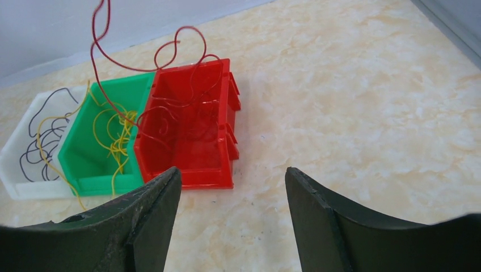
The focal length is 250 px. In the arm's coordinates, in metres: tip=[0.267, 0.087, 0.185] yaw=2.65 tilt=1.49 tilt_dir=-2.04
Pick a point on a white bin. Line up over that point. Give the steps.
White bin: pixel (37, 188)
Going straight down, the gripper lands at: (276, 238)
Error right in the picture ≈ -0.349 m
Error up in the picture ≈ 0.081 m
Picture right, in the arm's axes = (cos(yaw), sin(yaw)) = (cos(2.65), sin(2.65)) = (-0.882, 0.472)
Picture up, in the arm's axes = (-sin(yaw), cos(yaw)) = (-0.472, -0.882)
Move = error right × picture right + error up × picture up = -0.349 × (-0.882, 0.472) + 0.081 × (-0.472, -0.882) = (0.270, -0.236) m
New position = tip + move = (0.267, 0.087) + (0.270, -0.236) = (0.537, -0.149) m
Length of the move = √(0.270² + (-0.236)²) = 0.359 m
Lined up already (within 0.02 m)? 0.359 ≥ 0.02, so no
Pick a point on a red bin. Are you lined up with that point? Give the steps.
Red bin: pixel (193, 105)
Going straight down, the gripper lands at: (276, 238)
Error right in the picture ≈ -0.121 m
Error up in the picture ≈ 0.220 m
Picture right, in the arm's axes = (cos(yaw), sin(yaw)) = (cos(2.65), sin(2.65)) = (-0.882, 0.472)
Picture up, in the arm's axes = (-sin(yaw), cos(yaw)) = (-0.472, -0.882)
Move = error right × picture right + error up × picture up = -0.121 × (-0.882, 0.472) + 0.220 × (-0.472, -0.882) = (0.003, -0.251) m
New position = tip + move = (0.267, 0.087) + (0.003, -0.251) = (0.270, -0.164) m
Length of the move = √(0.003² + (-0.251)²) = 0.251 m
Lined up (within 0.02 m)? 0.251 ≥ 0.02, so no
